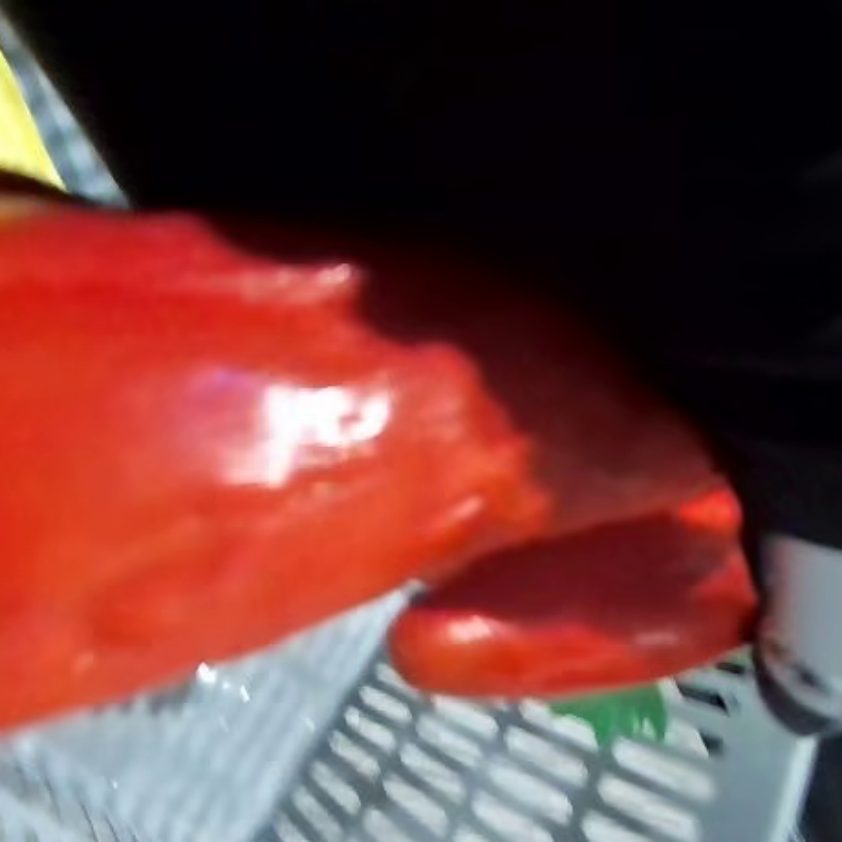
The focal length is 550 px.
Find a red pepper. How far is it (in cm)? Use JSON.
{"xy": [68, 456], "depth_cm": 5.4}
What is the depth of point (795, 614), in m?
0.068
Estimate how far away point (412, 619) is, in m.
0.084
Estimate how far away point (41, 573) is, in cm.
5.3
